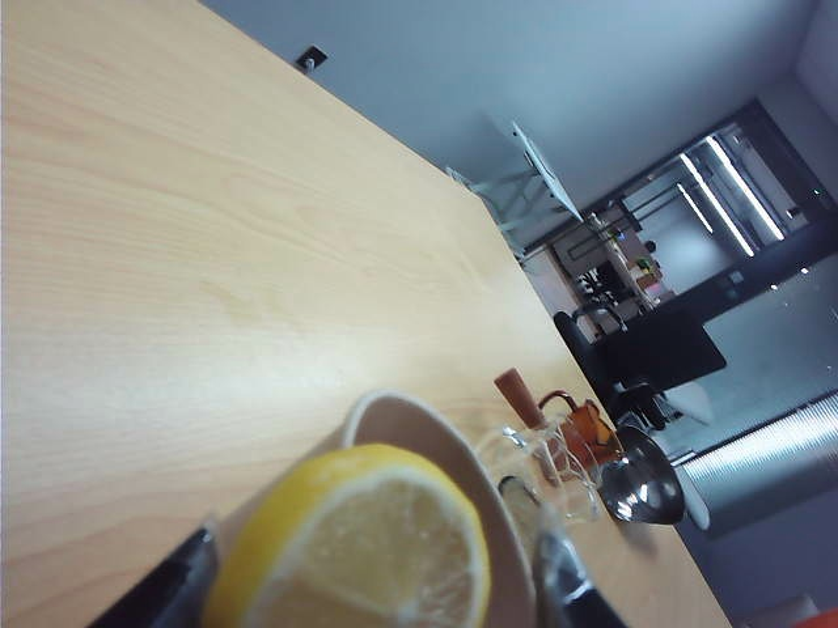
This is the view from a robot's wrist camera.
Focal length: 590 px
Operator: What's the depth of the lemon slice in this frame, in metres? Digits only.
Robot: 0.096
